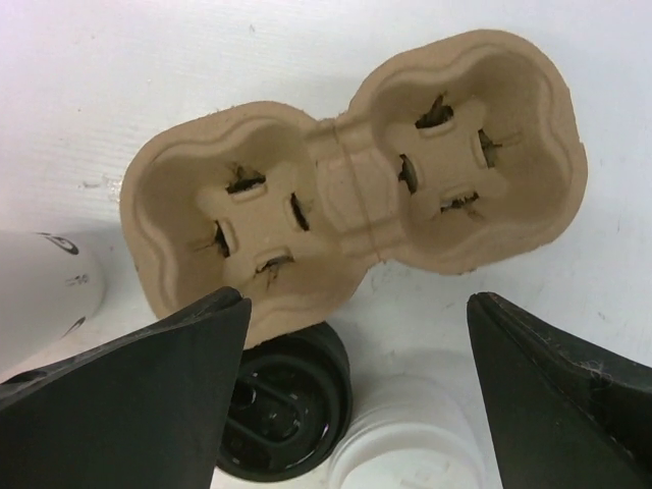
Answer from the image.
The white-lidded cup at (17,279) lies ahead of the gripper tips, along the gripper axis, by 0.035 m.
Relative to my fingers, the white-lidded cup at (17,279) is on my left.
